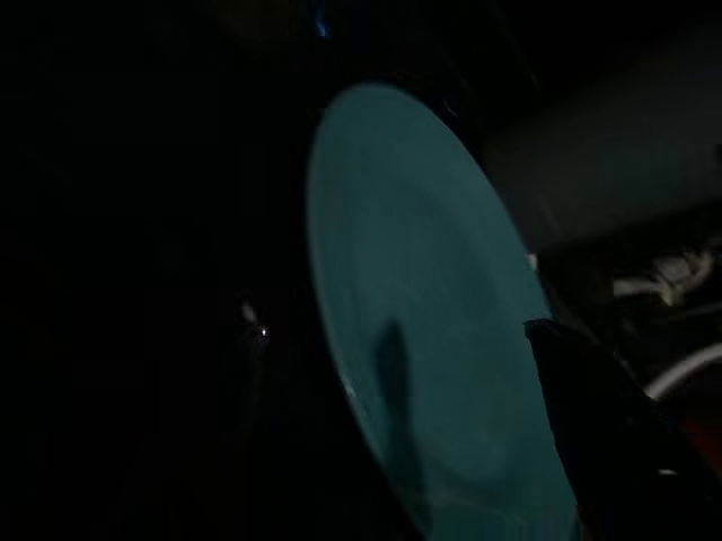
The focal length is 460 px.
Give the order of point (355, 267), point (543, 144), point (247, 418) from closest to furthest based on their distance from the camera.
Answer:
point (247, 418)
point (355, 267)
point (543, 144)

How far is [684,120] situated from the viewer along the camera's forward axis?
284 mm

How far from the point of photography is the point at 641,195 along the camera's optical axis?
12.32 inches

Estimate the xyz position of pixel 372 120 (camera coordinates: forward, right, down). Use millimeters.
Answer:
(198, 3, -64)

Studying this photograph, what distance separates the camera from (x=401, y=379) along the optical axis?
15.8cm

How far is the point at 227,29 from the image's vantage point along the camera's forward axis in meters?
0.17

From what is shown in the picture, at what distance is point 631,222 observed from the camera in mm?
333

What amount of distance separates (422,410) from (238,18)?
0.524 feet

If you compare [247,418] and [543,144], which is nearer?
[247,418]

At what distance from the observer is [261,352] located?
0.321 feet

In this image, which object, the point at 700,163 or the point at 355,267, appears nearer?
the point at 355,267

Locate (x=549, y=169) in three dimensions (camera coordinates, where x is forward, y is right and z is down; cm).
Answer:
(33.0, 13.2, -7.2)

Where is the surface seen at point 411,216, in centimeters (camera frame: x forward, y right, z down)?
(21.3, 2.1, -2.4)

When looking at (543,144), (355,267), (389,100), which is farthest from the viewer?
(543,144)

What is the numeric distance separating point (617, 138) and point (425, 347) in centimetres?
22.4

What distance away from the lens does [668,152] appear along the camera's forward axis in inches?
11.55

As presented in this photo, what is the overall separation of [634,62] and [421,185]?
0.21m

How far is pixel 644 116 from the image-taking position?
297mm

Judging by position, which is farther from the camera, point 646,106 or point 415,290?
point 646,106

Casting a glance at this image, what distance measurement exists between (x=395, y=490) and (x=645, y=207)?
0.29m

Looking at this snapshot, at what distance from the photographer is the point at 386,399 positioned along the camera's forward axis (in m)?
0.14

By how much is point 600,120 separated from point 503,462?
245 mm
